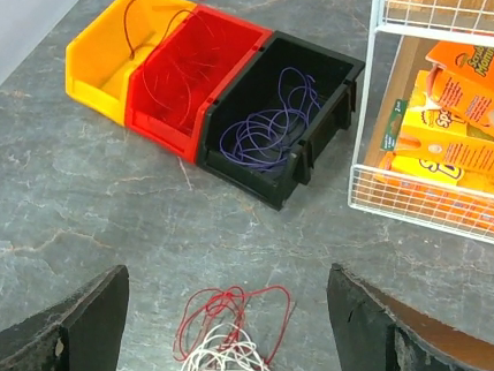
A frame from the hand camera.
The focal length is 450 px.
Along its longest axis, the black plastic bin @ (251, 92) measures 0.183 meters.
From the camera's viewpoint, the farther of the black plastic bin @ (251, 92) and the orange plastic bin @ (100, 63) is the orange plastic bin.
For the black plastic bin @ (251, 92), the width is 0.127 meters.
The actual distance between the black plastic bin @ (251, 92) and the red plastic bin @ (177, 83) is close to 0.123 meters.
